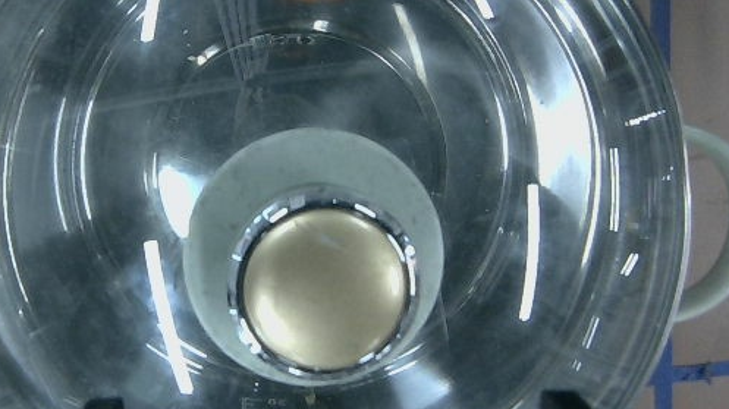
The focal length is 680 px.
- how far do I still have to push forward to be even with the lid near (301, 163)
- 0.015 m
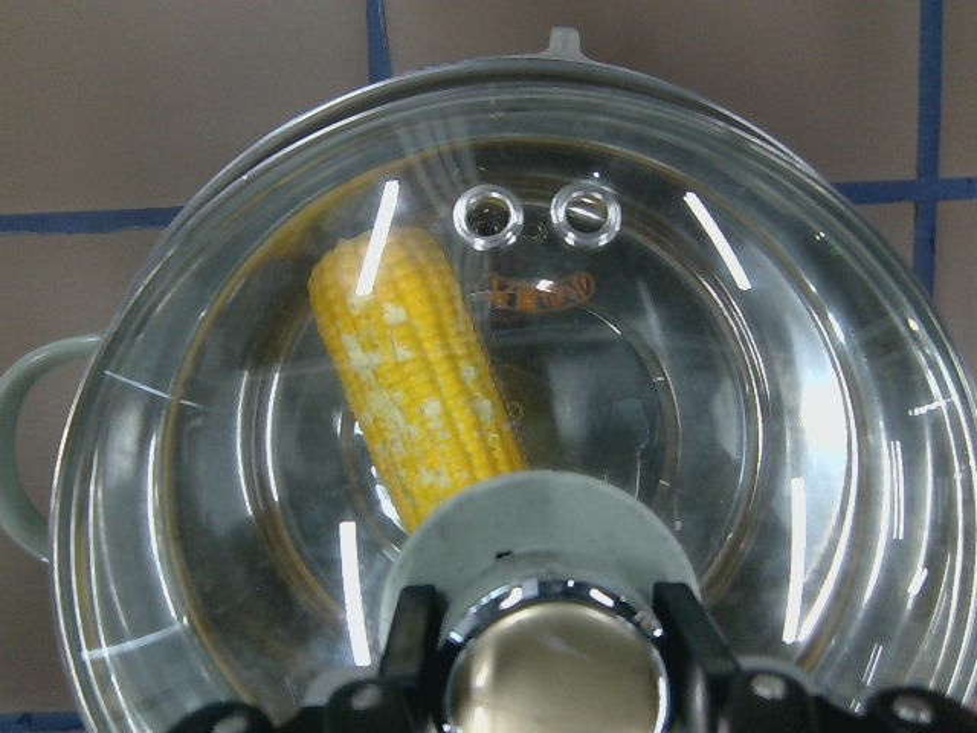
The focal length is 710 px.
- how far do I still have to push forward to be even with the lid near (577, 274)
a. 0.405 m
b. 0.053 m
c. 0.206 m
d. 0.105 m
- d
